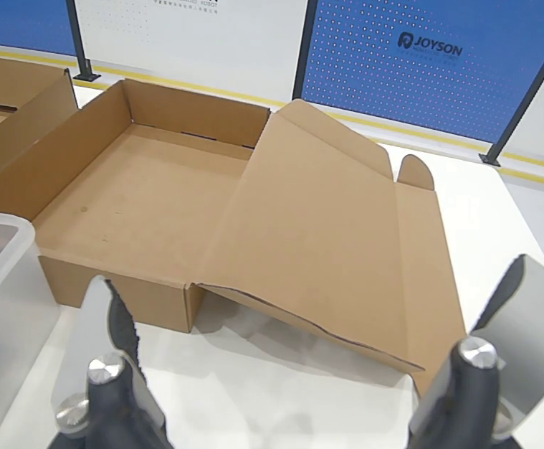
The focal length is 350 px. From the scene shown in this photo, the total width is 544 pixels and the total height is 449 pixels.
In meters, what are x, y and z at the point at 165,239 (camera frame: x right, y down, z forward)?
(-0.114, 0.016, 0.376)

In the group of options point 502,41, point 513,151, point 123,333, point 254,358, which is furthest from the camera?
point 513,151

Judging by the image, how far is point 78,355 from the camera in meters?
0.09

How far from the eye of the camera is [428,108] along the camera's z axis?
235.6 centimetres

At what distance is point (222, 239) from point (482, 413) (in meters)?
0.25

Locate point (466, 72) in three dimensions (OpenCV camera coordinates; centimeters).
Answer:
(123.4, -97.0, 216.8)

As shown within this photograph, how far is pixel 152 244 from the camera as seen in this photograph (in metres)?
0.37

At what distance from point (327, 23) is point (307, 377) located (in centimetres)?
233.2

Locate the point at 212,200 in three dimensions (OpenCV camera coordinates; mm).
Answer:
(-72, -29, 432)

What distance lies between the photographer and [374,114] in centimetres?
246.1

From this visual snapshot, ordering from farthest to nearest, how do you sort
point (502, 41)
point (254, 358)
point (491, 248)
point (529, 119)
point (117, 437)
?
point (529, 119), point (502, 41), point (491, 248), point (254, 358), point (117, 437)

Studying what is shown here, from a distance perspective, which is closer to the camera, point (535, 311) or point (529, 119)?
point (535, 311)

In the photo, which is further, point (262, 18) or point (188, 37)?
point (188, 37)

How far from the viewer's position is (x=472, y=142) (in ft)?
8.02

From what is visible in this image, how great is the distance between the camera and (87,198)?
0.41 m

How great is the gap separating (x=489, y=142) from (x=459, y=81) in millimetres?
525

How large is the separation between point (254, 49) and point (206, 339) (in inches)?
93.70

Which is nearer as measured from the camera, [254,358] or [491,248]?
[254,358]

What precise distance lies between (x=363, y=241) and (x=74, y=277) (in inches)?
11.04

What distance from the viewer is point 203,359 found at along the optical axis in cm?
28.3

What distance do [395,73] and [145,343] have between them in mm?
2426

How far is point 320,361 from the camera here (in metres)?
0.29

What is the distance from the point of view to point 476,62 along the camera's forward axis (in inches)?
83.29
